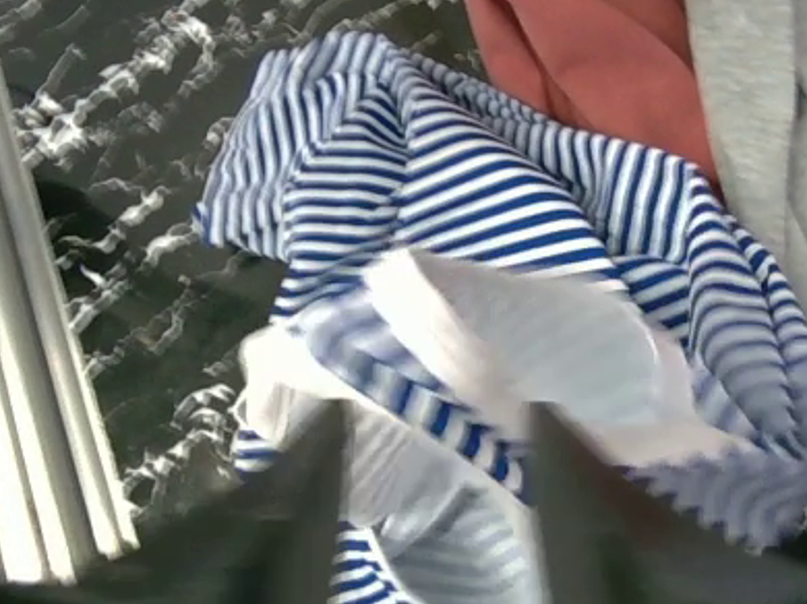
<question>need to line the fingers up with the navy garment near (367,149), which way, left or right?</question>
<answer>Hmm, left.</answer>
<question>How far must I push the gripper forward so the fingertips line up with the navy garment? Give it in metres.</question>
<answer>That'd be 0.25 m.</answer>
